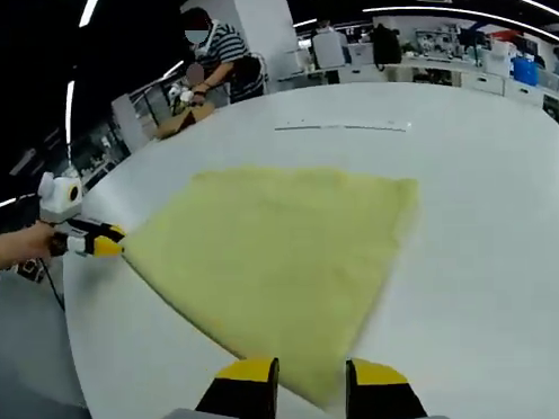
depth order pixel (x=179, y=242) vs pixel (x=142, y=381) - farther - Pixel (x=179, y=242)
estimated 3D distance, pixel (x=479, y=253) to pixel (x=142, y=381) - 28.5 cm
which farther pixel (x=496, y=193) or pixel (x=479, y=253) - Pixel (x=496, y=193)
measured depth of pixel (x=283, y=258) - 19.9 cm
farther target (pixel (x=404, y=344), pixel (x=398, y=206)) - Pixel (x=398, y=206)
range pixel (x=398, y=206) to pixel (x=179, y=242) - 25.1 cm
